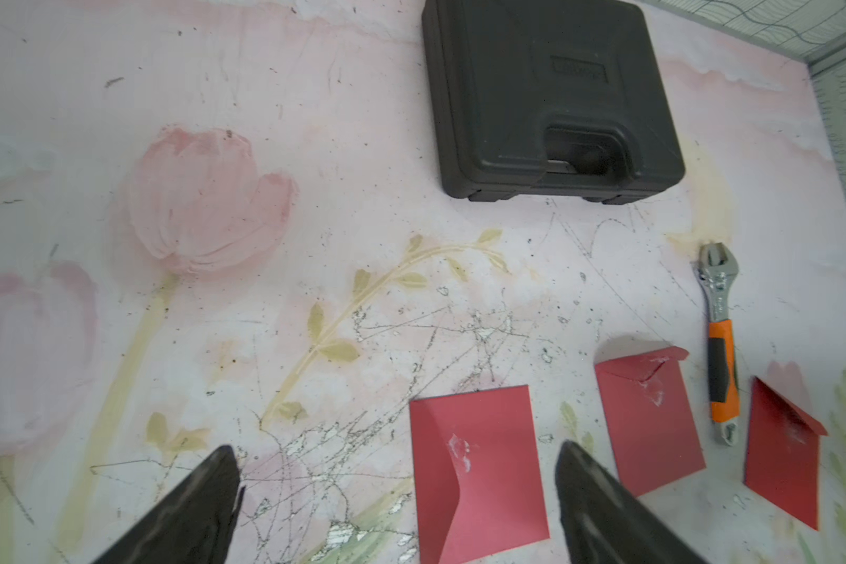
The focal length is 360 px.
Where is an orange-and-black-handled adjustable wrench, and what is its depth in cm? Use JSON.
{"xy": [718, 264], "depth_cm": 40.0}
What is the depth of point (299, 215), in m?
0.276
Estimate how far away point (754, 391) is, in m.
0.386
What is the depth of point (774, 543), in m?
0.352
